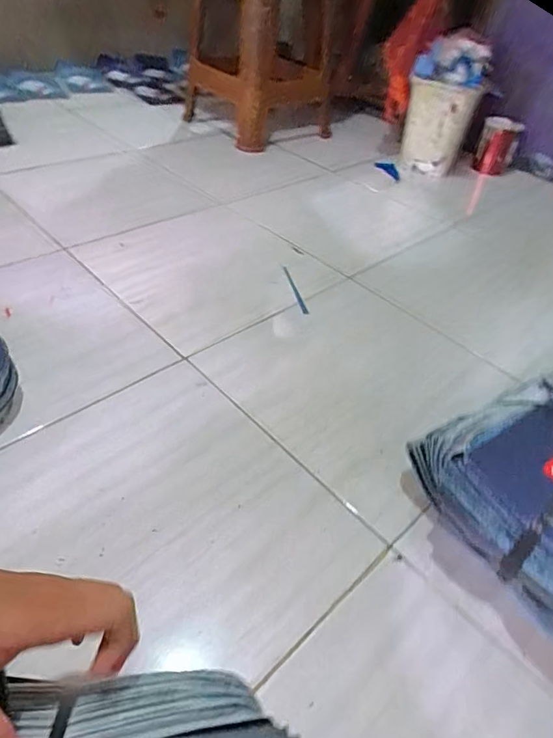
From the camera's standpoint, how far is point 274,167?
123.4 cm

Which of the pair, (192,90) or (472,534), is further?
(192,90)

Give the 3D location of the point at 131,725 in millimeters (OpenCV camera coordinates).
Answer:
(-93, 229, 305)

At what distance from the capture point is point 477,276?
3.209ft

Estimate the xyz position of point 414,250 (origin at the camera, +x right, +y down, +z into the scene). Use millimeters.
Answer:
(298, -255, 1026)

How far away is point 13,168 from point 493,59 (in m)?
1.245

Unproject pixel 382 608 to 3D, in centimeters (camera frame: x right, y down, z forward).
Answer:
(10.9, 24.8, 49.1)

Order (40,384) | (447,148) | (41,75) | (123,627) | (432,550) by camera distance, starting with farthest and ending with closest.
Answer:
1. (41,75)
2. (447,148)
3. (40,384)
4. (432,550)
5. (123,627)

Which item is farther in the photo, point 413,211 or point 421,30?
point 421,30

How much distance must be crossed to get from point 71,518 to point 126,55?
1.980 metres

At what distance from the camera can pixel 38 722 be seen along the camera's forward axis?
0.307 m

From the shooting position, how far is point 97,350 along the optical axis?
2.394ft

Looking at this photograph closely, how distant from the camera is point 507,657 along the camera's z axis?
468 millimetres

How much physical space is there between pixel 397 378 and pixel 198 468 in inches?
13.41

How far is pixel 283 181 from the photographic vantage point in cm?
121.4

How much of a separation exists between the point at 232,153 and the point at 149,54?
0.853 meters

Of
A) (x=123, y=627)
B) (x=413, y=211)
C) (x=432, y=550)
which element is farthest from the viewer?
(x=413, y=211)

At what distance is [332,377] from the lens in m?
0.737

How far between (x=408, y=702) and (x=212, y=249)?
31.34 inches

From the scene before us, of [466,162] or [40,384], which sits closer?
[40,384]

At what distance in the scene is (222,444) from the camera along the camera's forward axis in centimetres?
62.7

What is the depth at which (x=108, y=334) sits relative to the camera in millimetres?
753

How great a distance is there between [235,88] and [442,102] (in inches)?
22.30
